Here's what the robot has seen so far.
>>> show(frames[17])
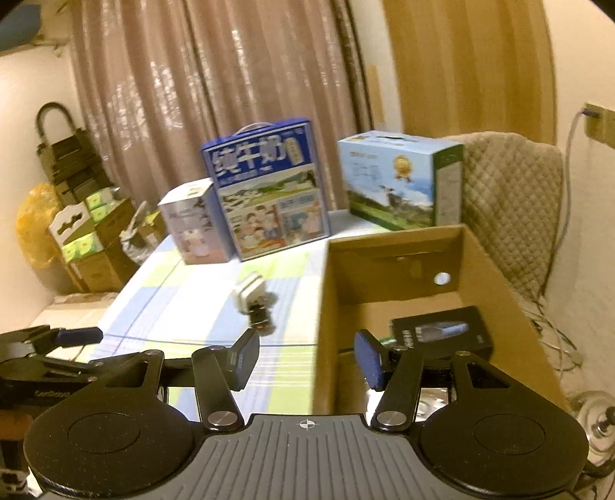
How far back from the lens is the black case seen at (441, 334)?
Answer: 13.0 inches
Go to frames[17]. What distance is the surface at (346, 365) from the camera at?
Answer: 14.3 inches
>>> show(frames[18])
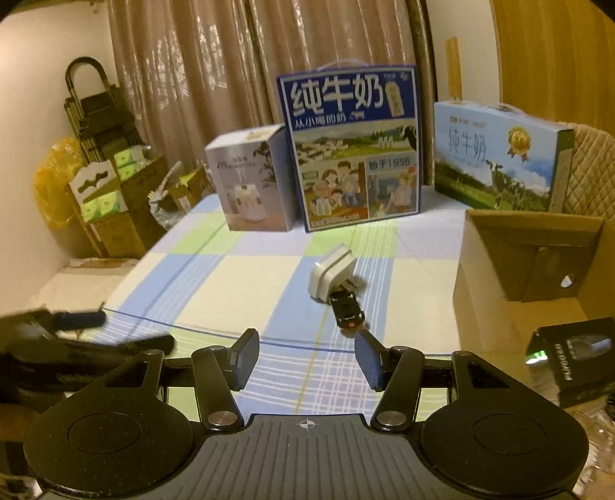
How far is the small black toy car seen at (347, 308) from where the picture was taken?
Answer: 13.2 inches
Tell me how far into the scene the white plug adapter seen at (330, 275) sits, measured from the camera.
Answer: 13.4 inches
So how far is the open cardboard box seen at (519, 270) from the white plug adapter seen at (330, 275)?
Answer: 9.4 inches
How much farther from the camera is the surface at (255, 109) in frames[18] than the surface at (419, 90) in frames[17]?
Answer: 31.7 inches
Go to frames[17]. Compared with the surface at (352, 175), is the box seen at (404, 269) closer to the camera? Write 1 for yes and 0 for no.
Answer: 1
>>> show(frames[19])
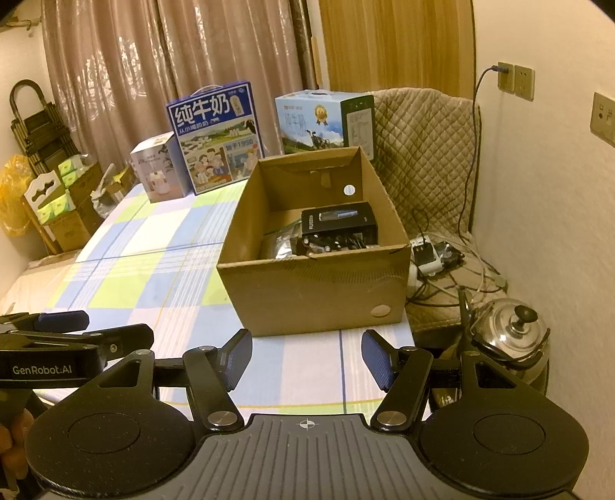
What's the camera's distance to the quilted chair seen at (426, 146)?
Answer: 33.5 inches
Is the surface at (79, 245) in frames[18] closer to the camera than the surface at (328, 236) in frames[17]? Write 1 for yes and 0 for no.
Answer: 0
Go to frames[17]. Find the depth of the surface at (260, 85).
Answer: 54.4 inches
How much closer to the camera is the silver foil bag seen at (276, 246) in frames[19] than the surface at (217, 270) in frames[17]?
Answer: 8.5 inches
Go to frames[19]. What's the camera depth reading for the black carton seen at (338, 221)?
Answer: 19.5 inches
